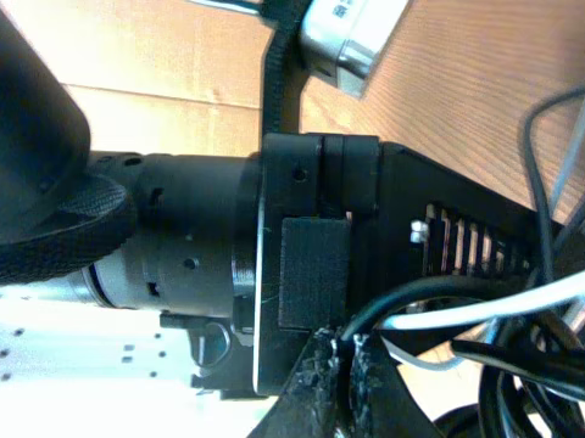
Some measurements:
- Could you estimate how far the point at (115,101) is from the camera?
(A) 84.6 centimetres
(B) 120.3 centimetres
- (A) 84.6 centimetres
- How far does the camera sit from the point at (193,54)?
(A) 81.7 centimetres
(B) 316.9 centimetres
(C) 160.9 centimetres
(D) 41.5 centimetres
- (A) 81.7 centimetres
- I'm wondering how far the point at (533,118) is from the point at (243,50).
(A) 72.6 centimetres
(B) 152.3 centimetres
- (A) 72.6 centimetres
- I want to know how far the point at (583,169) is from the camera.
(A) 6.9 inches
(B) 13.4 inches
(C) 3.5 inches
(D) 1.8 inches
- (A) 6.9 inches
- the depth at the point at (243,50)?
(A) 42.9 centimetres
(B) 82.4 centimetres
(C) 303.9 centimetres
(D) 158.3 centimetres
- (B) 82.4 centimetres
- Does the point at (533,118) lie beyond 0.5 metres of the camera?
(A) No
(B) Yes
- (A) No
